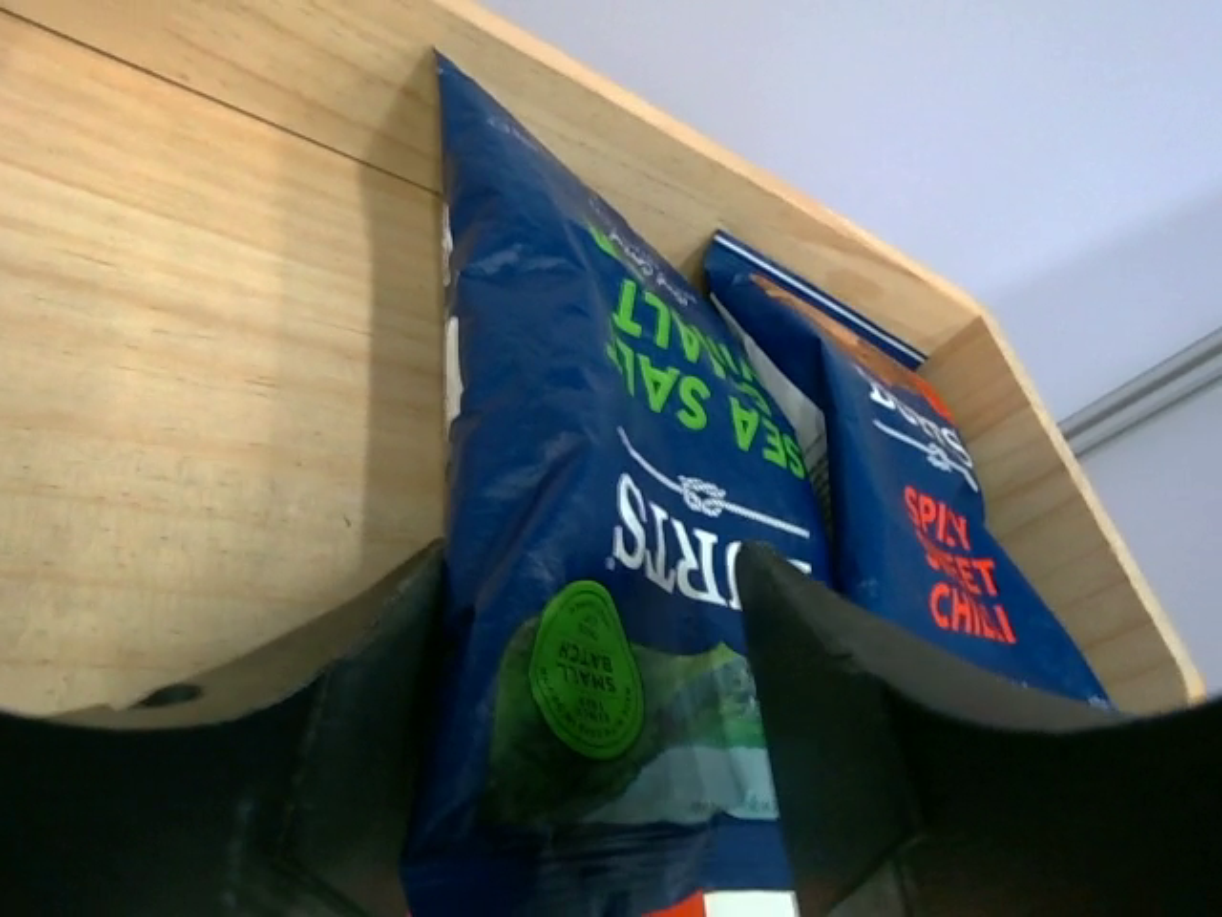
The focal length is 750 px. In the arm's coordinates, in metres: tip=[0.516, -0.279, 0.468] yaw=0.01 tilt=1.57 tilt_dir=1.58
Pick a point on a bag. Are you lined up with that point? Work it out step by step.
Bag: at (600, 778)
Spot straight below the gripper: (604, 562)
Gap right in the picture ~ -0.003 m
Gap up in the picture ~ -0.044 m
Picture right, in the arm's axes = (cos(yaw), sin(yaw)) = (cos(0.01), sin(0.01)) = (1.000, 0.010)
Picture up, in the arm's axes = (-sin(yaw), cos(yaw)) = (-0.010, 1.000)
Move = gap right * picture right + gap up * picture up = -0.003 * (1.000, 0.010) + (-0.044) * (-0.010, 1.000) = (-0.003, -0.044) m
Goal = tip + move = (0.516, -0.279) + (-0.003, -0.044) = (0.513, -0.323) m
Length of the move = sqrt((-0.003)**2 + (-0.044)**2) = 0.044 m
Lined up (within 0.02 m)? 0.044 >= 0.02, so no
